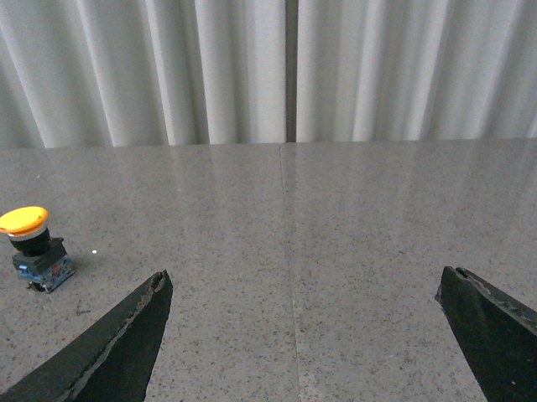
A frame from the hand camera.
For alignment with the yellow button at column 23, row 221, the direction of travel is left.
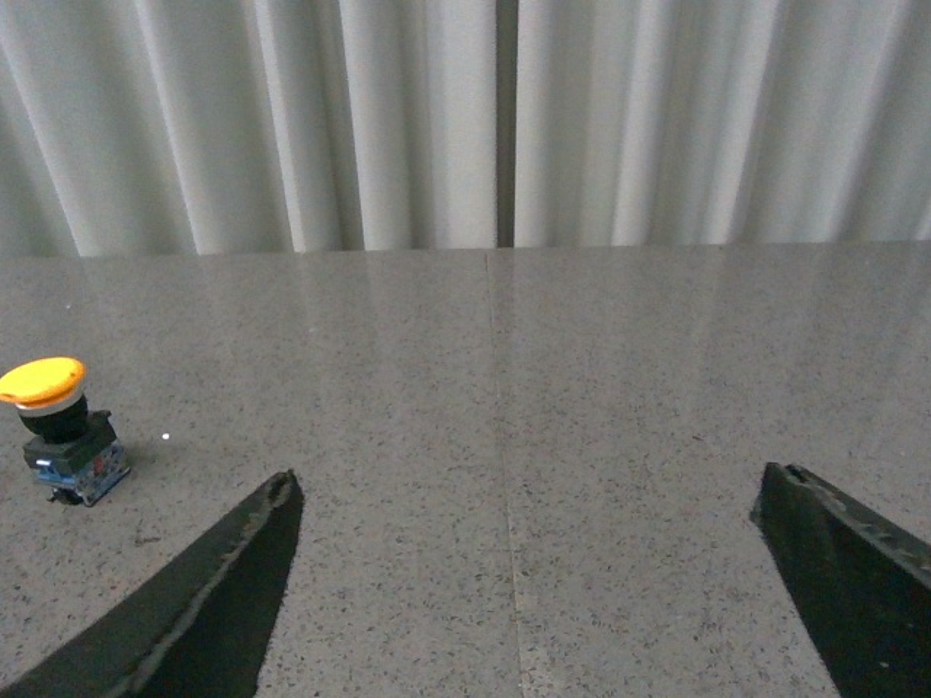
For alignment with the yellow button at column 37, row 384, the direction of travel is left.
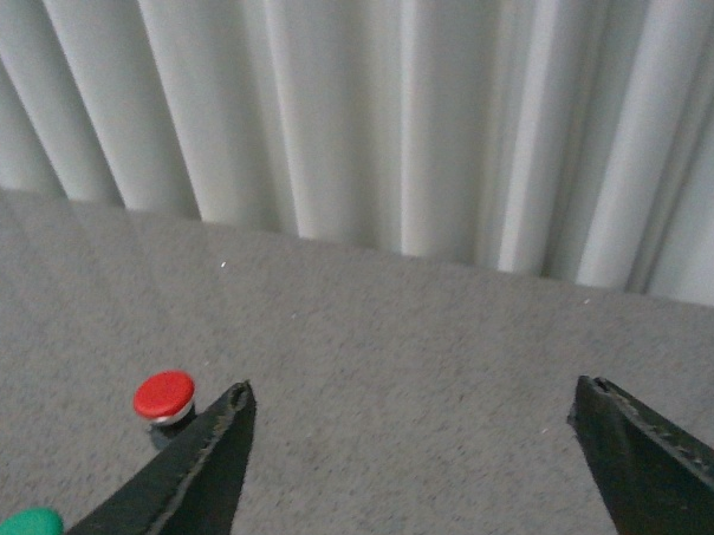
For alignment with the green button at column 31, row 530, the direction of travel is left.
